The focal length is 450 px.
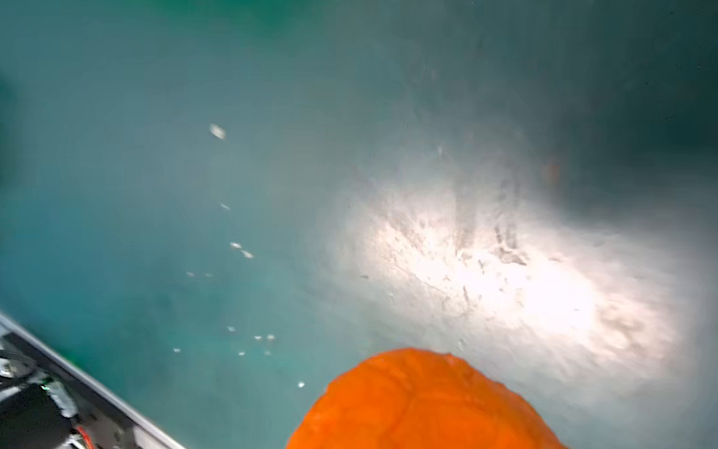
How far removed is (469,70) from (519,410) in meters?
0.119

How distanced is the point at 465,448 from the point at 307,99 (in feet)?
0.547

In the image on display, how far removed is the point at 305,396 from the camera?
10.76 inches

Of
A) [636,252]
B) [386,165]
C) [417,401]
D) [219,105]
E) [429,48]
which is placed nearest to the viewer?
[417,401]

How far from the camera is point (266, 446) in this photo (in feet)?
1.035

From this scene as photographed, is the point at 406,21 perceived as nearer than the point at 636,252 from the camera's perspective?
No

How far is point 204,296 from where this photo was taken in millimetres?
301

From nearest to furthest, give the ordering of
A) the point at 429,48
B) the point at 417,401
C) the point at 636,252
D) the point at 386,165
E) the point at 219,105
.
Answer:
the point at 417,401
the point at 636,252
the point at 429,48
the point at 386,165
the point at 219,105

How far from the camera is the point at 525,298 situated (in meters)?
0.172

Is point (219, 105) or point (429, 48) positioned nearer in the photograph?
point (429, 48)

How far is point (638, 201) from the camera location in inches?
5.45

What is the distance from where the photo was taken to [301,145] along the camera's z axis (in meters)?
0.216

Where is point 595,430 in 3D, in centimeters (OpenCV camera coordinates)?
(9.9, 8.0, 17.0)

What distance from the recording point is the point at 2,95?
0.370m

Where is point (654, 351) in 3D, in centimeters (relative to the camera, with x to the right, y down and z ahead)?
(10.8, 4.3, 14.8)

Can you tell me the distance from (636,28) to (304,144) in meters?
0.141

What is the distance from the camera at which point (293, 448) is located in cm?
7.6

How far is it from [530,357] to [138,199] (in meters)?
0.257

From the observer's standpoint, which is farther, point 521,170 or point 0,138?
point 0,138

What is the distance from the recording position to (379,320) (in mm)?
220

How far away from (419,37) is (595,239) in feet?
0.311

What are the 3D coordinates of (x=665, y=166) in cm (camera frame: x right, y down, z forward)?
(9.8, -1.8, 13.1)

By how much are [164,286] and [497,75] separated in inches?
10.36
